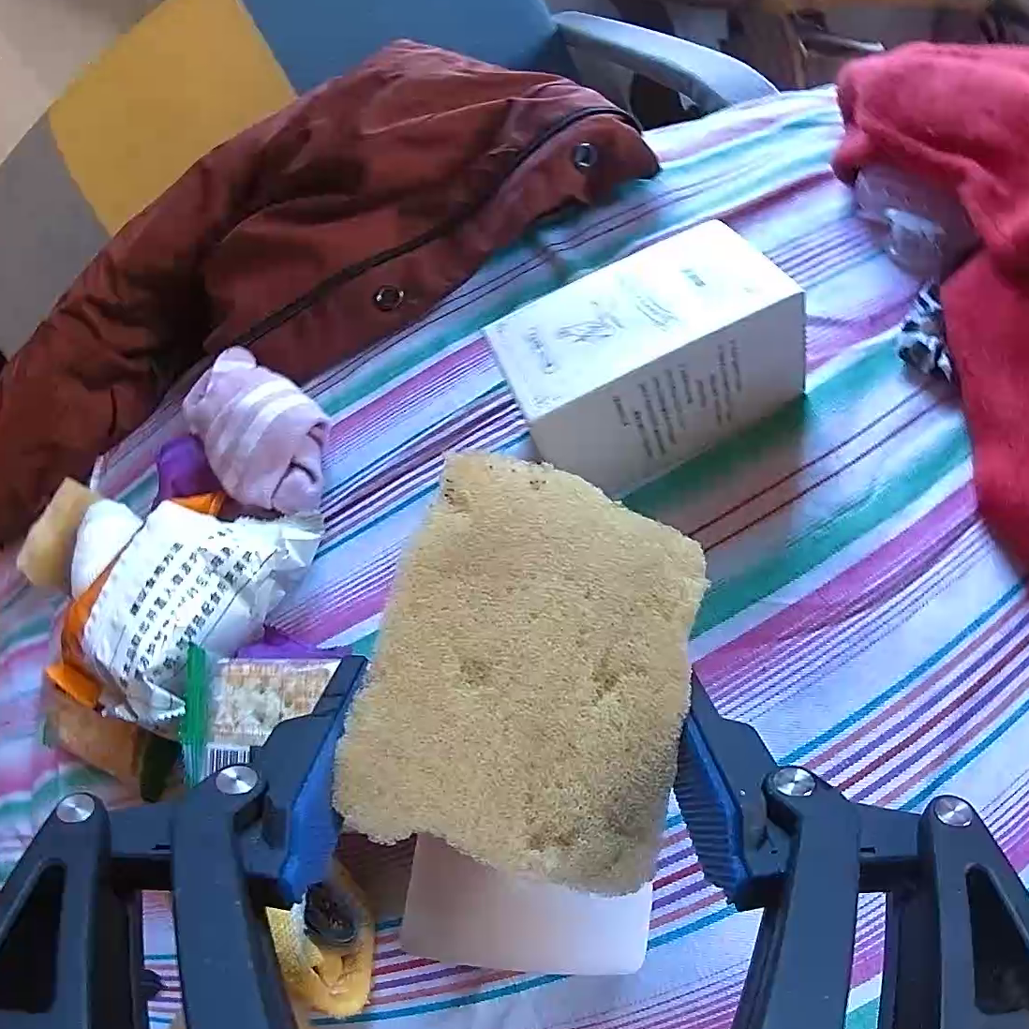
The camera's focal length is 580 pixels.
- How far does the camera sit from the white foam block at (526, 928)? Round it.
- 0.10 m
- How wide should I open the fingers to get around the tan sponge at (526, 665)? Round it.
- 0.06 m
